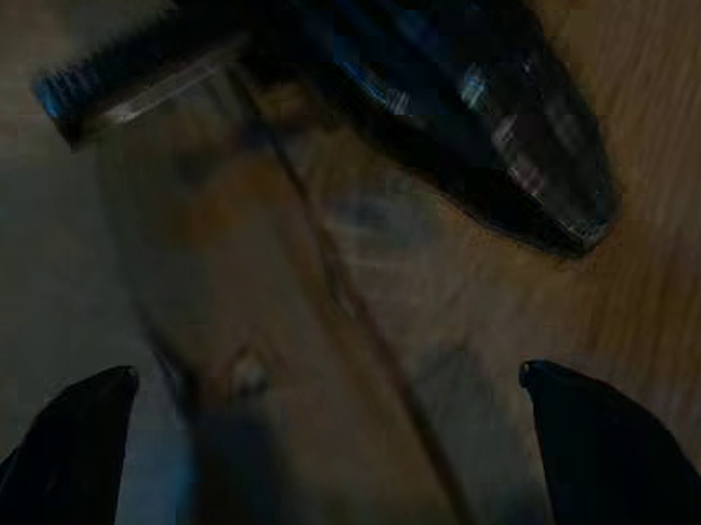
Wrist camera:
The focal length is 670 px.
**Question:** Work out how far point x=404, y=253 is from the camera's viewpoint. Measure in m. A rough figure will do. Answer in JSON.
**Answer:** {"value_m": 0.16}

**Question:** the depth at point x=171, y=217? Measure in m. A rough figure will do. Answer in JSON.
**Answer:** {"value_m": 0.17}

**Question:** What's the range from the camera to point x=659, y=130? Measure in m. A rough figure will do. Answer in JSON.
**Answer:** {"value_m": 0.17}

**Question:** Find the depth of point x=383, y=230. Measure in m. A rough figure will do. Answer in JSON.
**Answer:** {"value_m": 0.17}

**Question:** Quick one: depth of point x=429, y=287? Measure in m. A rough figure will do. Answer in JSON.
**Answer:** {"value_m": 0.16}

